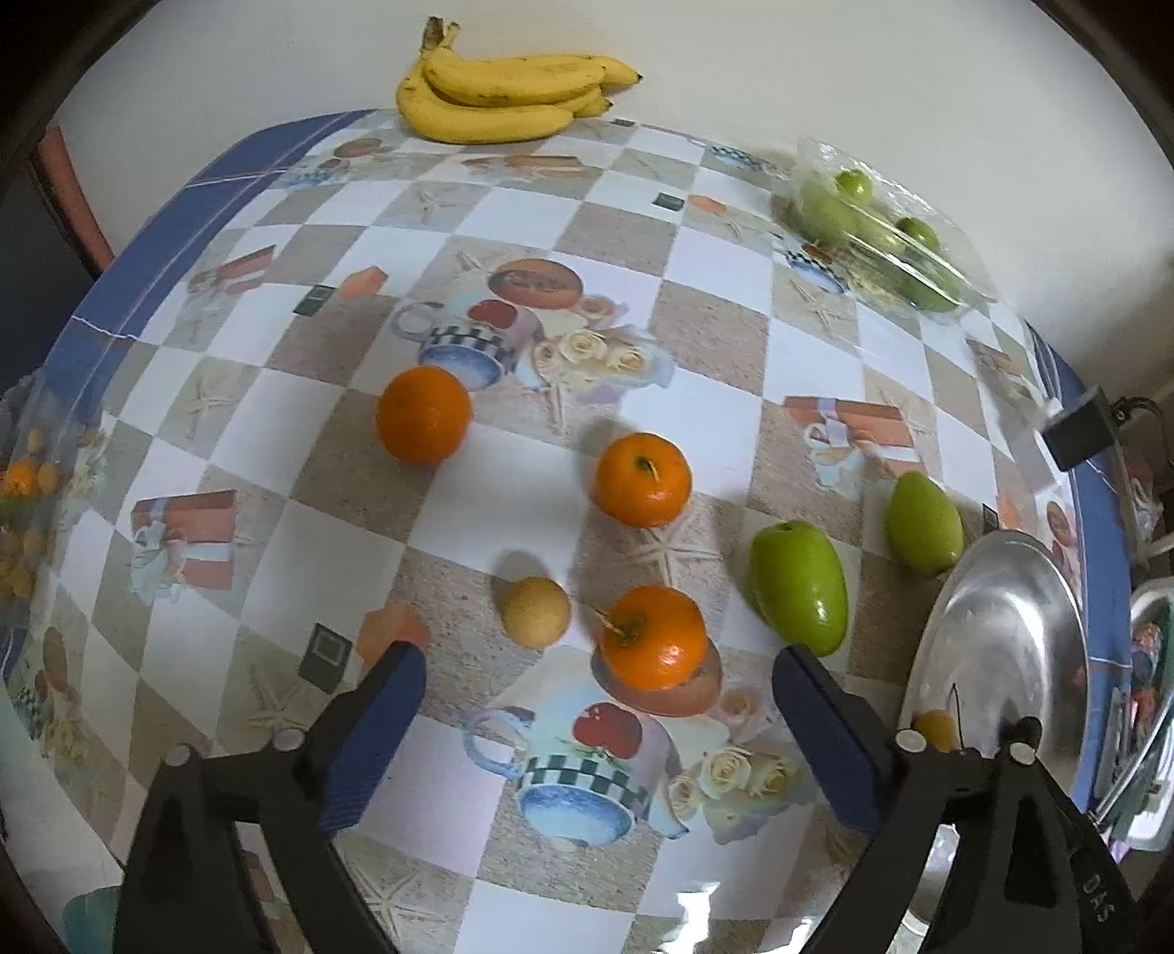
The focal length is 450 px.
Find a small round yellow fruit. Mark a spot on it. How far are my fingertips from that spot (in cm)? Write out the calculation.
Where the fingertips would meet: pixel (594, 634), depth ≈ 13.1 cm
Small round yellow fruit: pixel (536, 610), depth ≈ 14.9 cm
Forward = object depth − fingertip depth = 14.9 − 13.1 = 1.8 cm
Right of the fingertips ≈ -2.0 cm
Down from the fingertips ≈ -0.3 cm
Straight-line distance = √(forward² + right² + down²) = √(1.8² + (-2.0)² + (-0.3)²) = 2.7 cm
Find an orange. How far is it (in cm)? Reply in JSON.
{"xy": [425, 409], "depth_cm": 15.6}
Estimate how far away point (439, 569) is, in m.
0.169
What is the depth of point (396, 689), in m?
0.089
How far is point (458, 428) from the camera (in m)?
0.166
